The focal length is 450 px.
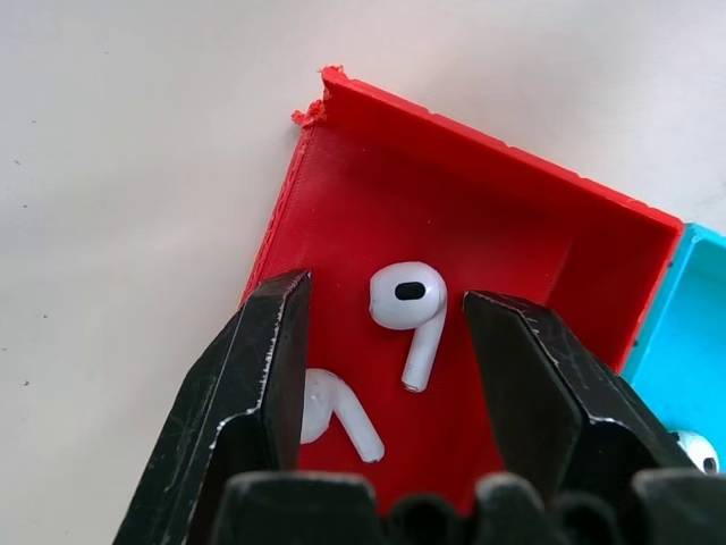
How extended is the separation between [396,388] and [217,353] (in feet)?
0.186

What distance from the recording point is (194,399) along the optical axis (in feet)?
0.201

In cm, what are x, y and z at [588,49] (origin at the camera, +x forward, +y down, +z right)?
(11.4, -5.8, 6.0)

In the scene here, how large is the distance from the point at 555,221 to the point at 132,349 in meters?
0.111

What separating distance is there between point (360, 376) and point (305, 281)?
0.034 meters

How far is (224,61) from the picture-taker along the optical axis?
10.5cm

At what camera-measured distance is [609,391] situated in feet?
0.208

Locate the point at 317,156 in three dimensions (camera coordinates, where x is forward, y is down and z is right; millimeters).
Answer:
(105, -27, -9)

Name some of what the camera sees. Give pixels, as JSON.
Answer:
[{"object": "red tray", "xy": [478, 216]}]

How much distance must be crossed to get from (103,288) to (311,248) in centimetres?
5.3

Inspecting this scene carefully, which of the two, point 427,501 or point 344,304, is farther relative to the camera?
point 344,304

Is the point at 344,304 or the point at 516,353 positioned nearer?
the point at 516,353

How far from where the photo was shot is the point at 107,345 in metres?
0.112

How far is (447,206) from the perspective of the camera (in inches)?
4.18

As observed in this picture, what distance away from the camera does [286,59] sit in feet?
0.347

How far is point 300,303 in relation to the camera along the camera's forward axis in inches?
3.30

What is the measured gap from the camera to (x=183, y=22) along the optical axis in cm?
10.4
